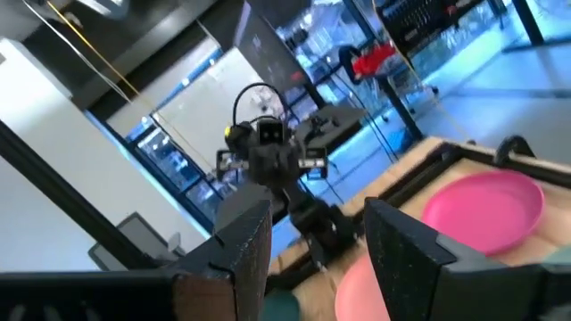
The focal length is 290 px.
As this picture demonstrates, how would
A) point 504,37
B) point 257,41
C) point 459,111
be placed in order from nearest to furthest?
1. point 257,41
2. point 459,111
3. point 504,37

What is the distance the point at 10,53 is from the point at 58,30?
0.507m

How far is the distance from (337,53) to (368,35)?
1.383 feet

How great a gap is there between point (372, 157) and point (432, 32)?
134.0 centimetres

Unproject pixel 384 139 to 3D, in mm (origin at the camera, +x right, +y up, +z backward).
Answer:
(1027, 236, -3219)

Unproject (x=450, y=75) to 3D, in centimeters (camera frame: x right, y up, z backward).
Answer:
(191.9, 103.4, -349.0)

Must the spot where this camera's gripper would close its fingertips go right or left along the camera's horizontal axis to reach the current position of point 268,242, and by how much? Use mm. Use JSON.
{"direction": "left", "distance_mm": 18}

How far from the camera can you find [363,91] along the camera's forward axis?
3546mm

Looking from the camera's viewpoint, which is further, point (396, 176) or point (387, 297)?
point (396, 176)

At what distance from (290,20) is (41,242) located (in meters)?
3.255

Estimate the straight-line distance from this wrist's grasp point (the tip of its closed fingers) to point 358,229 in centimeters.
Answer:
62.4

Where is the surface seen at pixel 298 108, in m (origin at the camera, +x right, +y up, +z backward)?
(0.082, 0.608, -3.370)

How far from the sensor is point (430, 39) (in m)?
2.198

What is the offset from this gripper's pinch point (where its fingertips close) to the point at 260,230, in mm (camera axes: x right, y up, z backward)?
(-19, -1, 27)

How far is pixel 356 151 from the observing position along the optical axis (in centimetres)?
350.5

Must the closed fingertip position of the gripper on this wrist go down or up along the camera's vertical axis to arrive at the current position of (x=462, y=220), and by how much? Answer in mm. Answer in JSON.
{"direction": "down", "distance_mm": 91}

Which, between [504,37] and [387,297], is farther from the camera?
[504,37]

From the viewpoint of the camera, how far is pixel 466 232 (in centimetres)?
50.3

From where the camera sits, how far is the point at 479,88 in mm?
2834

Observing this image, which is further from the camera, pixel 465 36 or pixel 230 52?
pixel 465 36

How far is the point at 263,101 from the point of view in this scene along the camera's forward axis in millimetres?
3303

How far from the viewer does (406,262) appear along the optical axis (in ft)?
0.239

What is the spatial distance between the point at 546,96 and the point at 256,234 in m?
2.779

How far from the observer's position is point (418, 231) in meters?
0.077

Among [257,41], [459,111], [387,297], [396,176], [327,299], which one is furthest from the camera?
[459,111]

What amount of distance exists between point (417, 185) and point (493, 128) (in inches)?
77.06

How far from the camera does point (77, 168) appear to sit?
298.0cm
